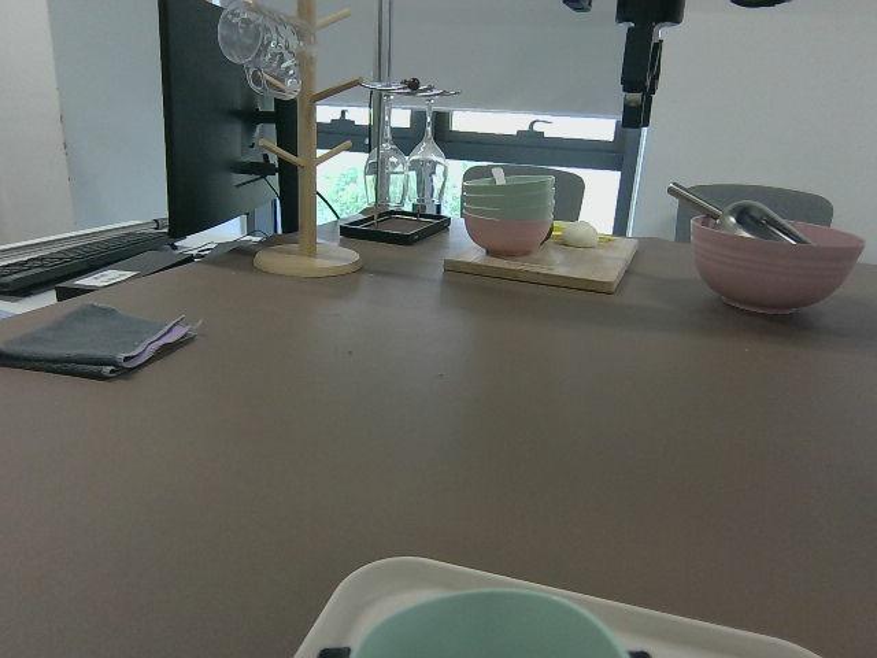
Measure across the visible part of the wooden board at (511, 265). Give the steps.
Physical size ≈ 25.9 cm
Endpoints: (444, 265), (626, 265)
Apparent size = 626 − 444 = 182 px
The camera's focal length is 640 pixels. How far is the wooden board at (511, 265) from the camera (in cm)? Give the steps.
Distance from the camera = focal length × physical size / apparent size = 640 × 25.9 / 182 = 91.1 cm
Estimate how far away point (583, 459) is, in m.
0.426
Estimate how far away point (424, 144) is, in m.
1.140
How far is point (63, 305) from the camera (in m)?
0.661
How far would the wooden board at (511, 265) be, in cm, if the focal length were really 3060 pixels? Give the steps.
Distance from the camera = focal length × physical size / apparent size = 3060 × 25.9 / 182 = 435.5 cm
